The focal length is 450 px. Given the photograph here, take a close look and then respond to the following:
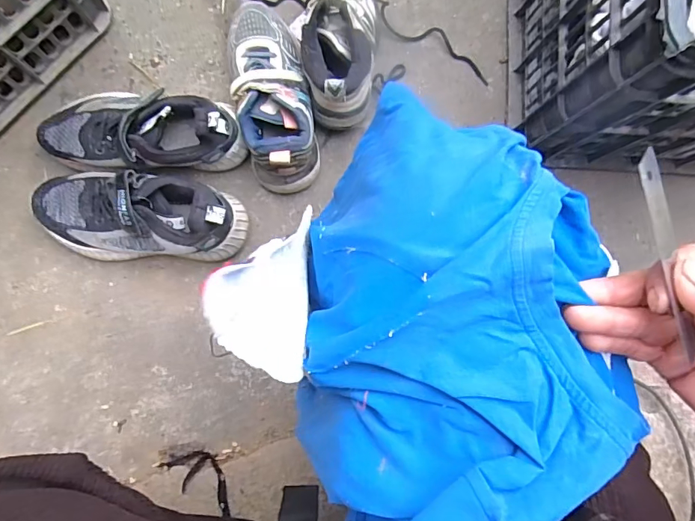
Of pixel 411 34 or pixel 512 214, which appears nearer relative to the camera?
pixel 512 214

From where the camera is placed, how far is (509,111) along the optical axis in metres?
0.591

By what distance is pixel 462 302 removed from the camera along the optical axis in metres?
0.220

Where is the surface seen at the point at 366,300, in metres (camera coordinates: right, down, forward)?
(0.010, 0.021, 0.235)

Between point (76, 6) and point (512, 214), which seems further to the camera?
point (76, 6)

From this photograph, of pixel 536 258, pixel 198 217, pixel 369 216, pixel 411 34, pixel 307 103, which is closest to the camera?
pixel 536 258

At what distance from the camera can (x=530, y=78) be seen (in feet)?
1.864

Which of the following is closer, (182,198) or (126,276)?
(182,198)

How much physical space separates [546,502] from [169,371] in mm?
447

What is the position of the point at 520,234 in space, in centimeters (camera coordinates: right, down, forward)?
(8.5, -1.3, 22.2)

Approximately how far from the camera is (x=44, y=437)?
1.710 feet

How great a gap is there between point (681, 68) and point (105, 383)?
2.110 ft

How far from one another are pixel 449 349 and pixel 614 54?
32.8cm

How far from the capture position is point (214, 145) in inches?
19.48

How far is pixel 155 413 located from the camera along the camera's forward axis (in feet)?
1.751

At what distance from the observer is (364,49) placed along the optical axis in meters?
0.495

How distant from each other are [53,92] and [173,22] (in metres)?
0.169

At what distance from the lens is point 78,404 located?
20.77 inches

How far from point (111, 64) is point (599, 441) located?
0.629 metres

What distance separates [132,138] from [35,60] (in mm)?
178

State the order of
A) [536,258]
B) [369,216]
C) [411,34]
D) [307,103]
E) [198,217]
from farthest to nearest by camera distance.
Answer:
[411,34]
[307,103]
[198,217]
[369,216]
[536,258]

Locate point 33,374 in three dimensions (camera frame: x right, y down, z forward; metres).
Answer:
(-0.366, 0.133, 0.524)

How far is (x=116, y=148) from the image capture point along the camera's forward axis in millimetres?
496
